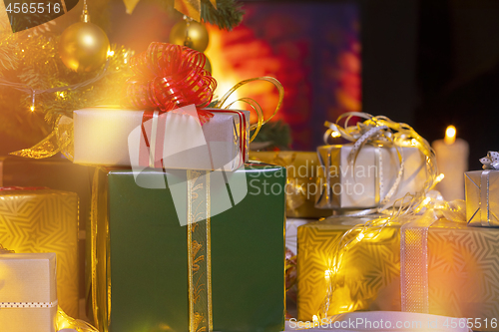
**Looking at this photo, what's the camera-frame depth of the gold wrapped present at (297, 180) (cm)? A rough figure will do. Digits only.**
103

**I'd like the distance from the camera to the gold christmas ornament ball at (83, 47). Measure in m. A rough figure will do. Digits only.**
0.86

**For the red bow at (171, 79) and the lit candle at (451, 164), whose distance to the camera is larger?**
lit candle

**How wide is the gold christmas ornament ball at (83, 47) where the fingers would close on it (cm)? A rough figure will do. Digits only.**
7

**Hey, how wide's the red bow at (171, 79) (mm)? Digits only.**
106

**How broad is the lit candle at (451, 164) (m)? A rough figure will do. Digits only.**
0.05

